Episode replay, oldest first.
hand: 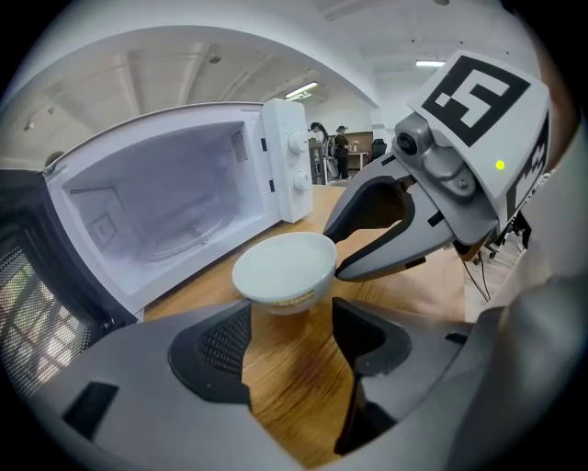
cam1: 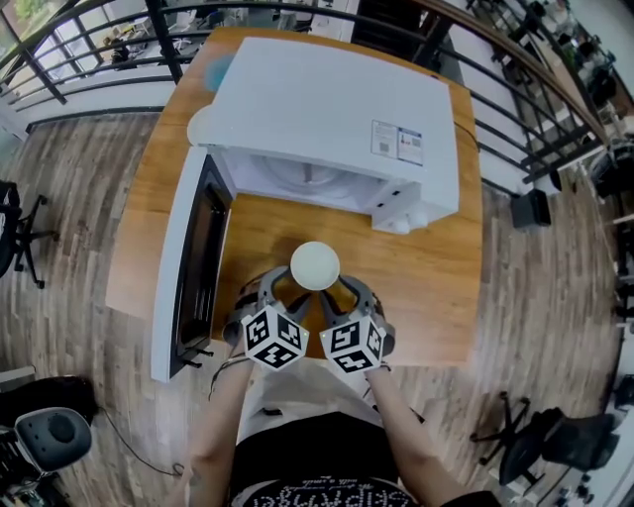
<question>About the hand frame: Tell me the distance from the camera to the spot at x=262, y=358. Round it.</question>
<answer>11 cm</answer>
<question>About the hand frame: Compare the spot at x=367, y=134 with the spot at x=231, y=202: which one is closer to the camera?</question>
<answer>The spot at x=231, y=202</answer>
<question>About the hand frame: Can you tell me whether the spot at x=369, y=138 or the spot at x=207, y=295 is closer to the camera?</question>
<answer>The spot at x=207, y=295</answer>
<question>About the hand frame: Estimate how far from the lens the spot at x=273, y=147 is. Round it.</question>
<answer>23 cm</answer>
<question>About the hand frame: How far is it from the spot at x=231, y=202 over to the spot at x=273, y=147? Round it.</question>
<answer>21 cm</answer>
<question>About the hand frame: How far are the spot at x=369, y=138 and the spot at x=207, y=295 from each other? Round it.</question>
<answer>515 cm</answer>
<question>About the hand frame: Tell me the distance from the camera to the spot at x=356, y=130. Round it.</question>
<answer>356 cm</answer>
